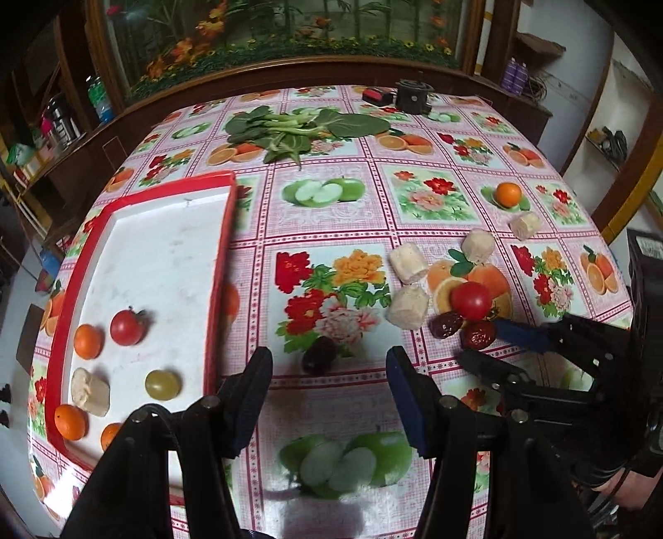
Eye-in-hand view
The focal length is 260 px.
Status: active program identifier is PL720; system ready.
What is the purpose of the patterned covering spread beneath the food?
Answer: Protecting and decorating the table
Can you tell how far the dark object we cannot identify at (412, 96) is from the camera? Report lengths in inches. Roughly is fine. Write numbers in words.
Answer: Fourteen inches.
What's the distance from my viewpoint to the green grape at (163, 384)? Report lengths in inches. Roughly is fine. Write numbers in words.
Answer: Six inches.
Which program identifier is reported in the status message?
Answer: PL720
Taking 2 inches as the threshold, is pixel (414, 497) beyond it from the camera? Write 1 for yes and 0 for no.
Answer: 1
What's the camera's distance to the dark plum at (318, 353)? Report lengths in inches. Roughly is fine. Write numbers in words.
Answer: Six inches.
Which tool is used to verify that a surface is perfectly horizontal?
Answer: A spirit level
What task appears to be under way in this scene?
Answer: Sorting food items into a tray
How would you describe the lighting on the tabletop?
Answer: The tabletop is brightly and fairly evenly lit, with a few glossy reflections.
